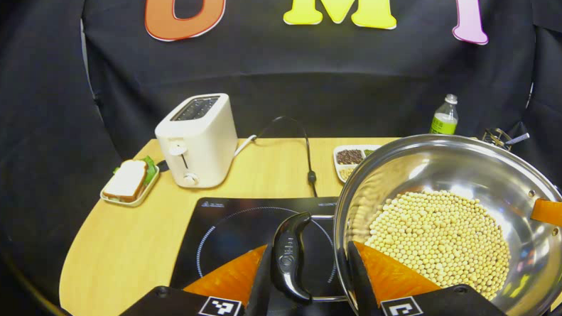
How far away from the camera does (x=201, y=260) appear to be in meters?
0.29

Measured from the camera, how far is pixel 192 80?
651 mm

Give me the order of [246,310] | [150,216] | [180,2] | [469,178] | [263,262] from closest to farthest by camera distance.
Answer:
1. [246,310]
2. [263,262]
3. [469,178]
4. [150,216]
5. [180,2]

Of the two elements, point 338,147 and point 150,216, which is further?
point 338,147

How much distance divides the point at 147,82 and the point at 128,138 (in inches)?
10.85

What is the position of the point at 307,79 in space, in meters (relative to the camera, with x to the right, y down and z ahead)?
(0.075, -0.267, 0.637)

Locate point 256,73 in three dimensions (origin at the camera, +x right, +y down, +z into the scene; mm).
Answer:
(-82, -286, 639)

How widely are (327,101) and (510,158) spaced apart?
55.7 centimetres

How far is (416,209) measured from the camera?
20.4cm

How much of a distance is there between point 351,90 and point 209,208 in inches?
21.33

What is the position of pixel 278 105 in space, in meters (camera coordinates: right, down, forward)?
(-0.012, -0.185, 0.692)

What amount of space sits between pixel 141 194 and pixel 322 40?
2.144 ft

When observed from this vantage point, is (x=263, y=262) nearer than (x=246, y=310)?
No

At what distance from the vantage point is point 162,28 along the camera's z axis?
537 mm

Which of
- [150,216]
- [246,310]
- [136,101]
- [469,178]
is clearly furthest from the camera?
[136,101]

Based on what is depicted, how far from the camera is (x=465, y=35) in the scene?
461 mm

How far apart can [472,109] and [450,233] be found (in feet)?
2.40

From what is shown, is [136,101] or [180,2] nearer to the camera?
[180,2]

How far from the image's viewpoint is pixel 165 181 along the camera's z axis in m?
0.51

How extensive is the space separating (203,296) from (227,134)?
0.51m

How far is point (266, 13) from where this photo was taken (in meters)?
0.53

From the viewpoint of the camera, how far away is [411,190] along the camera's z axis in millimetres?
221

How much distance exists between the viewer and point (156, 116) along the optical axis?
28.22 inches
